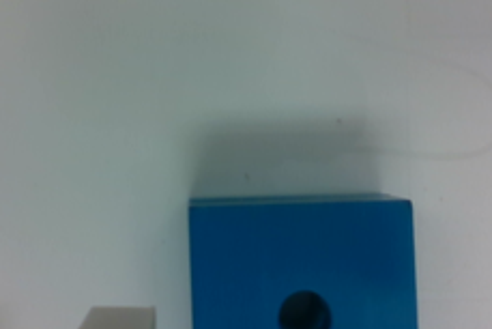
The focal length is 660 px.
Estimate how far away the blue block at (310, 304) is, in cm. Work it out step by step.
True span ≈ 6.8 cm
Edges: (194, 309), (416, 301)
Span in the image = √((416 − 194)² + (309 − 301)²) = 222 px
Distance from the camera = focal length × true span ÷ span in the image = 660 × 6.8 ÷ 222 = 20.2 cm
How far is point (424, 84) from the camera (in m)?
0.231
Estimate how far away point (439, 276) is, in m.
0.233
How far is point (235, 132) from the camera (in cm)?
23.1
